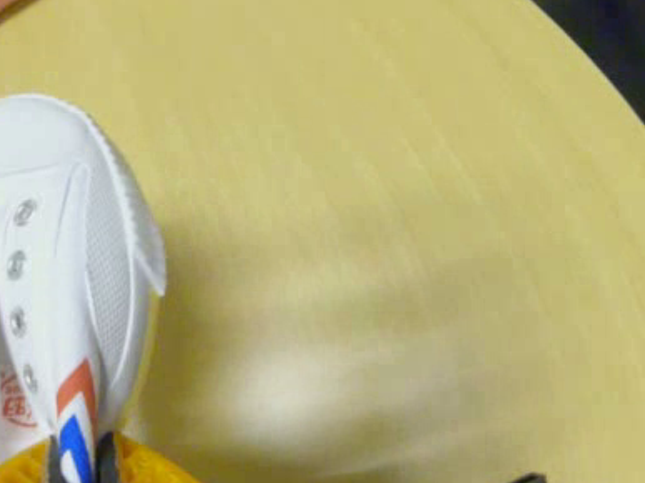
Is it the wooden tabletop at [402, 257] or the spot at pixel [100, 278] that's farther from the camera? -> The wooden tabletop at [402, 257]
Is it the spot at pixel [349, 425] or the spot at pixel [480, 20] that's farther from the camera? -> The spot at pixel [480, 20]
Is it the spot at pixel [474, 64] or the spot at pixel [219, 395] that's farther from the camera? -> The spot at pixel [474, 64]
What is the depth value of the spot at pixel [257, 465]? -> 25.5 cm
